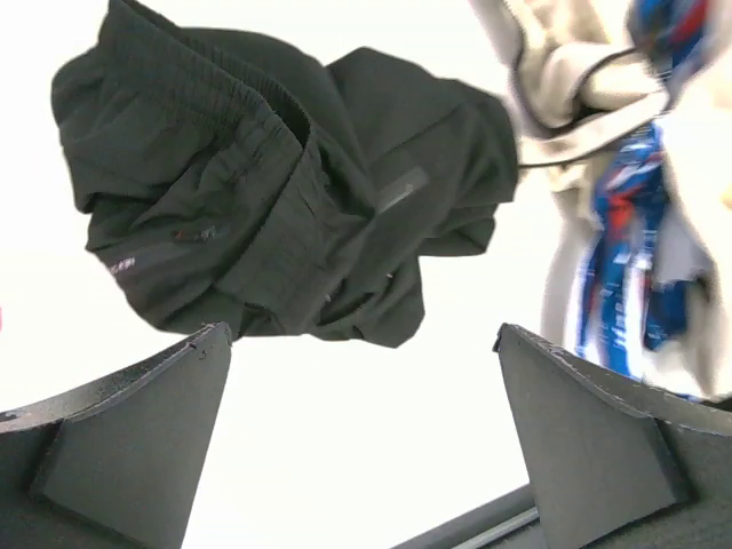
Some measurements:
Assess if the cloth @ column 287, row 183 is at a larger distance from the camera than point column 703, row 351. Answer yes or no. No.
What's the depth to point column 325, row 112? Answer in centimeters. The depth is 31.0 cm.
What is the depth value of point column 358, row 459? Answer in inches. It's 13.8 in away.
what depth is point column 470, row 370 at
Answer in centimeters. It's about 38.8 cm away.
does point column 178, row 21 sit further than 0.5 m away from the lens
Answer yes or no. No.
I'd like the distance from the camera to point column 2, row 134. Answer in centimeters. Maybe 29.5 cm.
